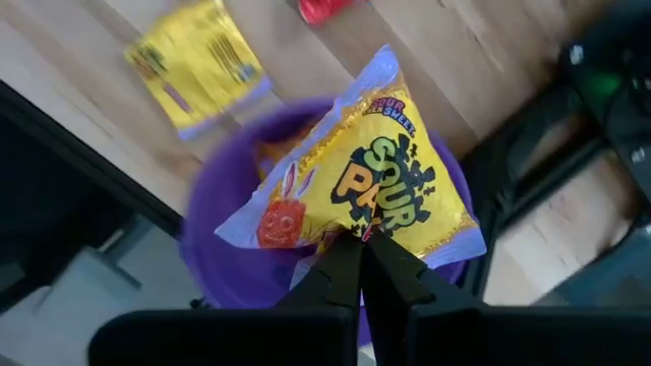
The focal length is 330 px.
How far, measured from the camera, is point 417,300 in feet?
0.200

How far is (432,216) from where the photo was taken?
0.108 m

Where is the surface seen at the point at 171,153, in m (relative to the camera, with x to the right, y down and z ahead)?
(-0.128, -0.024, 0.261)

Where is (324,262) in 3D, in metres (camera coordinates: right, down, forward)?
(-0.002, 0.018, 0.077)

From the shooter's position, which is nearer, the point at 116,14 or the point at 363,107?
the point at 363,107

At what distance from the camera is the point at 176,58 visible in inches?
8.90

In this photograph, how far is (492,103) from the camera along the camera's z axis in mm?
266

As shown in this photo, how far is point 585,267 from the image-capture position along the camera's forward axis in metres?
0.332

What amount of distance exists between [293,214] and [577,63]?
0.254 m

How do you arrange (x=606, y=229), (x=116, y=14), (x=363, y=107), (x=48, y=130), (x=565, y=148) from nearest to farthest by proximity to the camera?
(x=363, y=107)
(x=116, y=14)
(x=48, y=130)
(x=565, y=148)
(x=606, y=229)

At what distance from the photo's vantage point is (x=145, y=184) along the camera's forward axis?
26.9 centimetres

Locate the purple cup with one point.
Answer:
[229,268]

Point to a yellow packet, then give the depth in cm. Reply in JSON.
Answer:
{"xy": [356, 188], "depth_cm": 9.7}

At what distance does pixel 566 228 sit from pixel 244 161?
1.010 feet

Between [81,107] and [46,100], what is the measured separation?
24 mm

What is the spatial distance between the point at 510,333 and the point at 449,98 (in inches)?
9.96

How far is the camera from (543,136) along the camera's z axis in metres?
0.271

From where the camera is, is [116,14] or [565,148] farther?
[565,148]

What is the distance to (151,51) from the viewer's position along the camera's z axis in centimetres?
22.4
